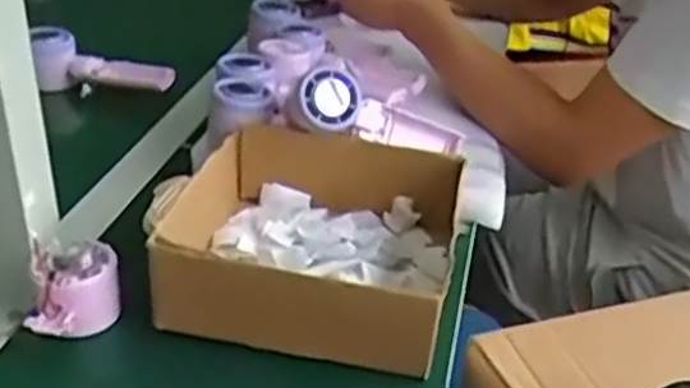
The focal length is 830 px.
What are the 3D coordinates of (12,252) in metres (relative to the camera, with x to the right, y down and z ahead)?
(-0.230, 0.040, 0.583)

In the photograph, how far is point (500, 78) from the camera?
0.845 m

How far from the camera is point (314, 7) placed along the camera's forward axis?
106.0 cm

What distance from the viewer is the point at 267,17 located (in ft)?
2.862

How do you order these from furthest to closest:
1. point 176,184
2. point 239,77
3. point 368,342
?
1. point 239,77
2. point 176,184
3. point 368,342

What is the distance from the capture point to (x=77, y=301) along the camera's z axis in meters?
0.554

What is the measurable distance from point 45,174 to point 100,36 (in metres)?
0.867

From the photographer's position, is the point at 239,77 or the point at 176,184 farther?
the point at 239,77

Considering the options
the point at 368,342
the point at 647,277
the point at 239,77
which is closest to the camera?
the point at 368,342

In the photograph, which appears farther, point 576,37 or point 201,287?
point 576,37

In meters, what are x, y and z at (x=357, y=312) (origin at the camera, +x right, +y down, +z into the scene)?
(0.008, 0.076, 0.535)

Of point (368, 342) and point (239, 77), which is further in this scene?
point (239, 77)

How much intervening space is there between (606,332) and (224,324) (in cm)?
28.3

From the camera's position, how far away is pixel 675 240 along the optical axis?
2.948ft

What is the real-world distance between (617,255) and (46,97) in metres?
0.652

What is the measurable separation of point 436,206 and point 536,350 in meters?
0.169

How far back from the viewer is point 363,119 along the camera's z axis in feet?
2.328

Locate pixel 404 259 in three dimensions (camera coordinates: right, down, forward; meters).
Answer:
(0.048, 0.053, 0.661)

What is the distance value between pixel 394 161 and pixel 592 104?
21.0 centimetres

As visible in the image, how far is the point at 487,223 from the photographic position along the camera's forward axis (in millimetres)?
716

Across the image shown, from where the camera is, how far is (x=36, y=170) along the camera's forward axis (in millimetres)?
576

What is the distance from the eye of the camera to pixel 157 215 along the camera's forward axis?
1.887ft

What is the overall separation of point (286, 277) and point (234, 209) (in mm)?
186
